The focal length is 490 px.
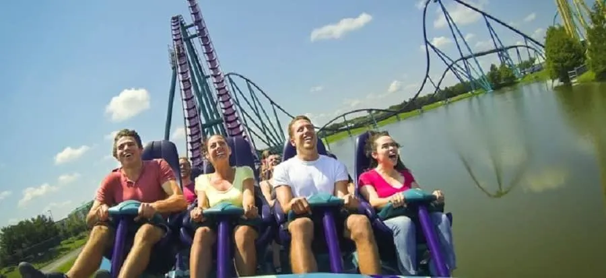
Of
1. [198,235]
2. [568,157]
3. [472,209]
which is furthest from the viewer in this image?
[568,157]

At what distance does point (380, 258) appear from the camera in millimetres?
2791

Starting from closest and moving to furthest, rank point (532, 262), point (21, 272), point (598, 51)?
point (21, 272) → point (532, 262) → point (598, 51)

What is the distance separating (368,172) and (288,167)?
1.63ft

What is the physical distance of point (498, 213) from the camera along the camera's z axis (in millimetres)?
4609

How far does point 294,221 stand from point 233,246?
1.20ft

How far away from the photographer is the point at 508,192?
5309 millimetres

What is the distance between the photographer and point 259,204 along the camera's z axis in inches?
122

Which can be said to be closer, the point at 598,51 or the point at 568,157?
the point at 568,157

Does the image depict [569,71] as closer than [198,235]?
No

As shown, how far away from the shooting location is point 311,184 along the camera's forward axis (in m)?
2.97

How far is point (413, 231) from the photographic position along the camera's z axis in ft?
8.34

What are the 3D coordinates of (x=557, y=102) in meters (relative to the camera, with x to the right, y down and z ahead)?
(7.31, -1.04, 14.05)

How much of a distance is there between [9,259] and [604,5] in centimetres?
2543

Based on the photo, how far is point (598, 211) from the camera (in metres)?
3.78

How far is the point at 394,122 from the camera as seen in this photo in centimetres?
3594

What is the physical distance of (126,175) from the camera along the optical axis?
3066 millimetres

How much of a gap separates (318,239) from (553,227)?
6.91 feet

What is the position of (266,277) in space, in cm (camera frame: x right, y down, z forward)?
(-15, 58, 205)

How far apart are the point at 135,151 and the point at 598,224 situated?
10.6 ft

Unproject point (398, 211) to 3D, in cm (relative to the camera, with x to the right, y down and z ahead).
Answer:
(51, 38, 260)

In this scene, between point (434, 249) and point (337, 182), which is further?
point (337, 182)

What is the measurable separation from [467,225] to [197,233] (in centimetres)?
276
